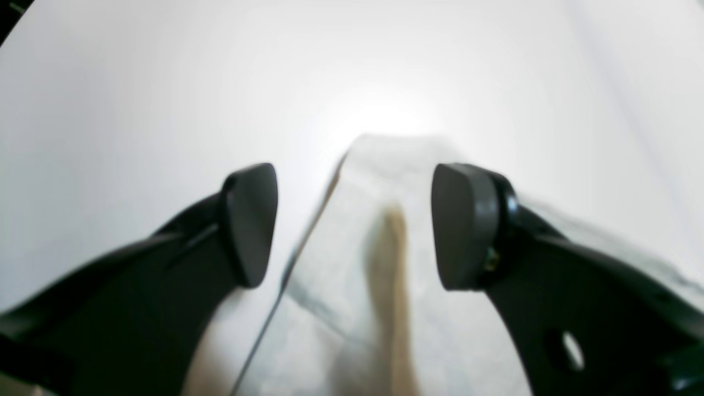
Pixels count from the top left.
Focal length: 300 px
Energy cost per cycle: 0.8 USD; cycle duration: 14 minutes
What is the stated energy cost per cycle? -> The stated energy cost per cycle is 0.8 USD.
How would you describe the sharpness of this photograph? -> Soft and somewhat blurry.
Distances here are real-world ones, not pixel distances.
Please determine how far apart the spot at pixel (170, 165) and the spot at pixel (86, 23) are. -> Just about 3.6 inches.
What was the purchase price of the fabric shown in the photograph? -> The purchase price of the fabric cannot be determined from the photograph.
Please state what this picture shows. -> The picture shows two dark gripper fingers positioned on either side of a raised fold of pale fabric, with a plain whitish surface behind it.
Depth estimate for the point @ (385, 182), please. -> 6.8 inches or so.
